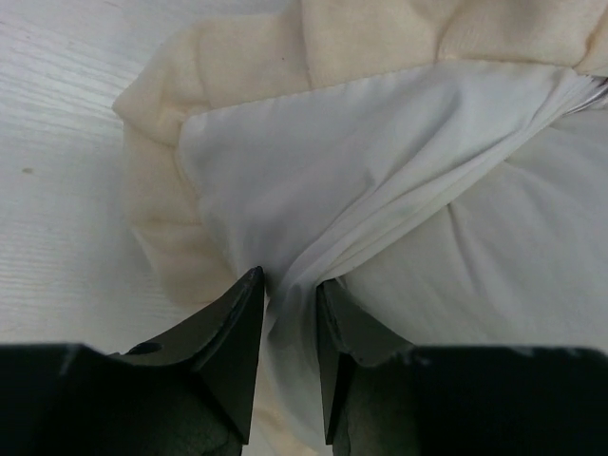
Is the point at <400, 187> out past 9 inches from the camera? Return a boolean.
False
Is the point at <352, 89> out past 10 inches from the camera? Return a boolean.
False
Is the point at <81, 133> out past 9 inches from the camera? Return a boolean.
False
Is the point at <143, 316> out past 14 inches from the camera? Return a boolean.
False
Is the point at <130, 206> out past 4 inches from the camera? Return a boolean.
True
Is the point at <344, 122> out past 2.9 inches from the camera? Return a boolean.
True
